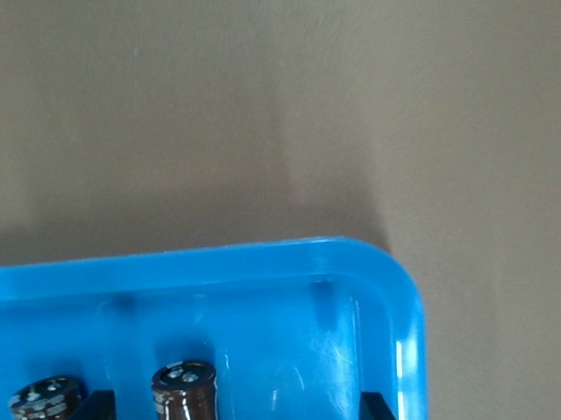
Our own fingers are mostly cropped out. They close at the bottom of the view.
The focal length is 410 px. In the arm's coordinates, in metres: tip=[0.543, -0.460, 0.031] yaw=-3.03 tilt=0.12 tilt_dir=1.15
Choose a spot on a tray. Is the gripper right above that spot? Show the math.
Tray: at (306, 323)
Where the gripper would land: (247, 369)
Offset right in the image ≈ 0.029 m
Offset up in the image ≈ 0.024 m
Image right, in the arm's axes = (cos(yaw), sin(yaw)) = (cos(-3.03), sin(-3.03)) = (-0.994, -0.111)
Image up, in the arm's axes = (-sin(yaw), cos(yaw)) = (0.111, -0.994)
Move = offset right × image right + offset up × image up = 0.029 × (-0.994, -0.111) + 0.024 × (0.111, -0.994) = (-0.026, -0.027) m
Target = tip + move = (0.543, -0.460) + (-0.026, -0.027) = (0.517, -0.487) m
Length of the move = √((-0.026)² + (-0.027)²) = 0.037 m
Lined up (within 0.02 m)? 0.037 ≥ 0.02, so no
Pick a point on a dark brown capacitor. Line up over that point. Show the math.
Dark brown capacitor: at (182, 386)
Where the gripper would land: (247, 369)
Offset right in the image ≈ -0.026 m
Offset up in the image ≈ 0.004 m
Image right, in the arm's axes = (cos(yaw), sin(yaw)) = (cos(-3.03), sin(-3.03)) = (-0.994, -0.111)
Image up, in the arm's axes = (-sin(yaw), cos(yaw)) = (0.111, -0.994)
Move = offset right × image right + offset up × image up = -0.026 × (-0.994, -0.111) + 0.004 × (0.111, -0.994) = (0.026, -0.001) m
Target = tip + move = (0.543, -0.460) + (0.026, -0.001) = (0.569, -0.461) m
Length of the move = √(0.026² + (-0.001)²) = 0.026 m
Lined up before the move (within 0.02 m)? 0.026 ≥ 0.02, so no
